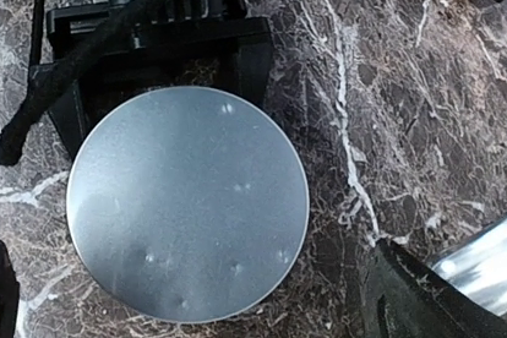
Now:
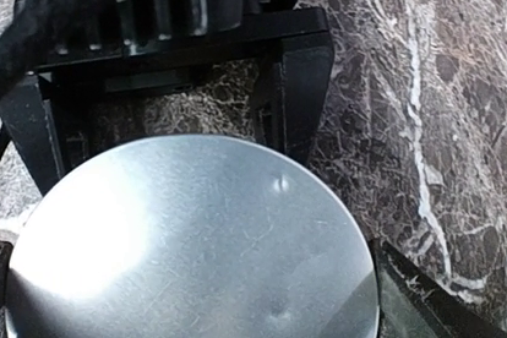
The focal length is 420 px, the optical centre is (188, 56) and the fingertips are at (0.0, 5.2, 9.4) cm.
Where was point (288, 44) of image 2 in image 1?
[242, 41]
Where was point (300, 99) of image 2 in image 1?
[251, 79]
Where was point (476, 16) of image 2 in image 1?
[392, 35]
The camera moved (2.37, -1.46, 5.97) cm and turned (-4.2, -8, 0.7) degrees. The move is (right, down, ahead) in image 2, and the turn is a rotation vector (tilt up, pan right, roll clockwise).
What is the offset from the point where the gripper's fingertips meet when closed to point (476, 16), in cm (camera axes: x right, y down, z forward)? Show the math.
Match in image 1: (392, 35)
Lens distortion: too large to triangulate
Estimated depth ≈ 20.7 cm
Right of the camera ≈ 17.1 cm
Down from the camera ≈ -2.4 cm
From the fingertips = (right, down, depth) - fingertips = (17.1, -2.4, 20.7) - (0.0, 5.2, 9.4) = (17.1, -7.6, 11.3) cm
If I closed now, would that point be between the fingertips? no
